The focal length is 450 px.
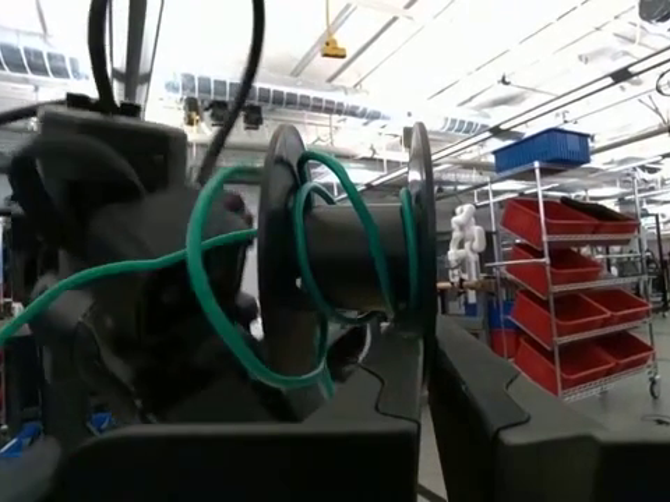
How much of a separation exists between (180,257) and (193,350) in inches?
1.51

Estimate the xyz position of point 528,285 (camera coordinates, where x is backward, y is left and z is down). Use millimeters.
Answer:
(-2883, -1289, 228)

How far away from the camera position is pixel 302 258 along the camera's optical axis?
0.395ft

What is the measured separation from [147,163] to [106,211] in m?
0.030

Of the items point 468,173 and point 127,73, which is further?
point 468,173

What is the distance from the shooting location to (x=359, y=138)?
206.20 inches

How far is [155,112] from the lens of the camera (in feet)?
14.235

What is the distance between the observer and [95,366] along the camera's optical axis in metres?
0.194

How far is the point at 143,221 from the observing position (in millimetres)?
179

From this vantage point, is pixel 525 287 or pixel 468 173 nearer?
pixel 525 287

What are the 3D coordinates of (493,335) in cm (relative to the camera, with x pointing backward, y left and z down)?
(-335.3, -122.0, 65.0)

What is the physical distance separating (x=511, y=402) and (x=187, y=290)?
5.54 inches

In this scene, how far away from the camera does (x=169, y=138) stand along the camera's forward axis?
21.8cm

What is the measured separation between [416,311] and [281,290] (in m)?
0.035

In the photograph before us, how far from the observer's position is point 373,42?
3.830m

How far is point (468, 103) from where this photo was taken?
4676 mm

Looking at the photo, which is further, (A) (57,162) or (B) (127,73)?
(B) (127,73)

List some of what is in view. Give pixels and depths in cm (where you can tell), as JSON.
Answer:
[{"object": "green cord", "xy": [302, 257]}, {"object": "dark spool", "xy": [345, 251], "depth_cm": 12.0}]
